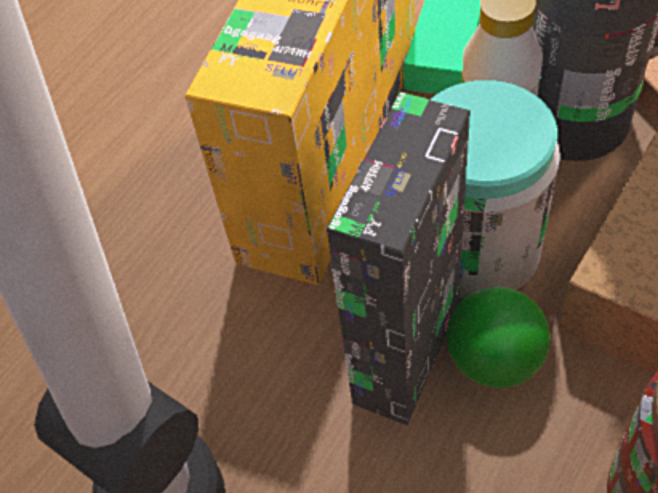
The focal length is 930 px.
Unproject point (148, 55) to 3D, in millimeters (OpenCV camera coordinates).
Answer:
(-143, -152, 730)

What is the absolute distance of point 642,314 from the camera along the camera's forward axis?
1.675 ft

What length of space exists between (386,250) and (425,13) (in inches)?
13.55

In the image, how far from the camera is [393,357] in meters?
0.476

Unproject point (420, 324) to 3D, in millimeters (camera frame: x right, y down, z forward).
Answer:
(46, 39, 480)

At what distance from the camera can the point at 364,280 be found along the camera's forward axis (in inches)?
16.70

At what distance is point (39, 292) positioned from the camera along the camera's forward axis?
31.8 cm

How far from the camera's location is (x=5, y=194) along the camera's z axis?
0.914ft

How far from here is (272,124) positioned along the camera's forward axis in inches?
18.63

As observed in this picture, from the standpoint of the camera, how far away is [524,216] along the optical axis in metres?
0.513

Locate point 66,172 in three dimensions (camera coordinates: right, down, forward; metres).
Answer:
(-0.085, -0.024, 0.296)

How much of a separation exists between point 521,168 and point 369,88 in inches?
5.68

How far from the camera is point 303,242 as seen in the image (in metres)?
0.560

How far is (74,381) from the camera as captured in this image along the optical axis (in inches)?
14.42
